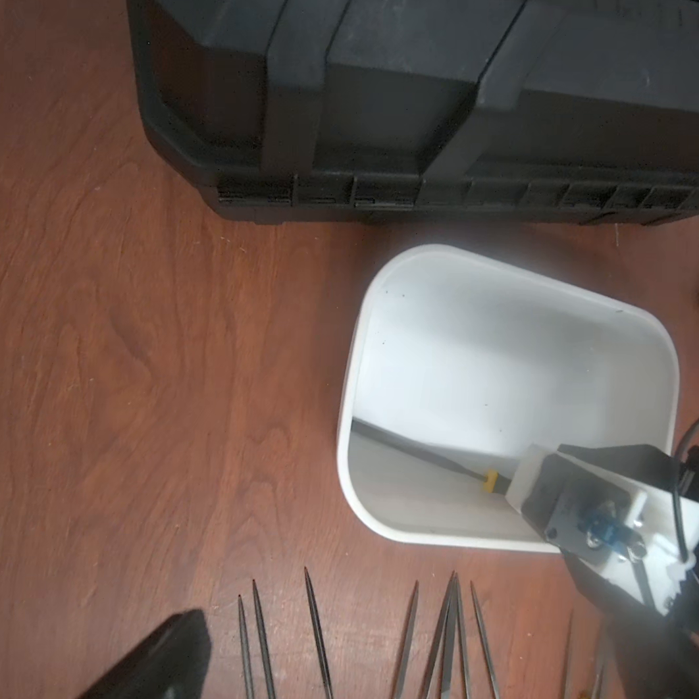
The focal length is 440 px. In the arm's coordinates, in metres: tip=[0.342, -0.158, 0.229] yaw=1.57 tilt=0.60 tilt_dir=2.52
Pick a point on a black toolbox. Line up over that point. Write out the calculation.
Black toolbox: at (532, 93)
Spot straight below the gripper: (298, 455)
Offset right in the picture: about 0.067 m
Offset up in the picture: about 0.148 m
Picture right, in the arm's axes = (cos(yaw), sin(yaw)) = (cos(1.57), sin(1.57)) = (0.001, 1.000)
Picture up, in the arm's axes = (-sin(yaw), cos(yaw)) = (-1.000, 0.001)
Move = offset right * picture right + offset up * picture up = 0.067 * (0.001, 1.000) + 0.148 * (-1.000, 0.001) = (-0.148, 0.067) m
Goal = tip + move = (0.342, -0.158) + (-0.148, 0.067) = (0.194, -0.091) m
Length of the move = sqrt((-0.148)^2 + 0.067^2) = 0.162 m
Lined up before moving (within 0.02 m)? 0.162 >= 0.02, so no
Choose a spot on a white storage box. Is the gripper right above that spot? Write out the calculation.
White storage box: at (497, 359)
Spot straight below the gripper: (298, 455)
Offset right in the picture: about 0.150 m
Offset up in the picture: about 0.060 m
Picture right, in the arm's axes = (cos(yaw), sin(yaw)) = (cos(1.57), sin(1.57)) = (0.001, 1.000)
Picture up, in the arm's axes = (-sin(yaw), cos(yaw)) = (-1.000, 0.001)
Move = offset right * picture right + offset up * picture up = 0.150 * (0.001, 1.000) + 0.060 * (-1.000, 0.001) = (-0.060, 0.150) m
Goal = tip + move = (0.342, -0.158) + (-0.060, 0.150) = (0.282, -0.008) m
Length of the move = sqrt((-0.060)^2 + 0.150^2) = 0.162 m
Lined up (within 0.02 m)? 0.162 >= 0.02, so no
